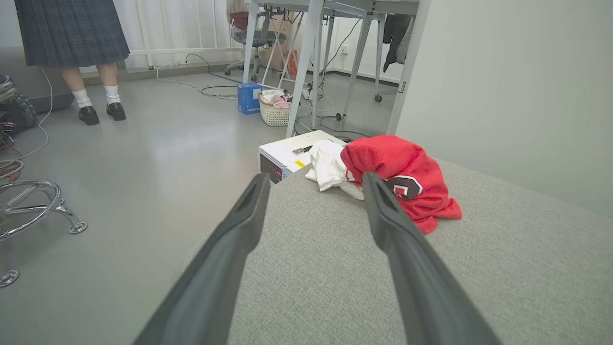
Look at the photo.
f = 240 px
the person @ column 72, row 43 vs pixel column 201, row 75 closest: the person @ column 72, row 43
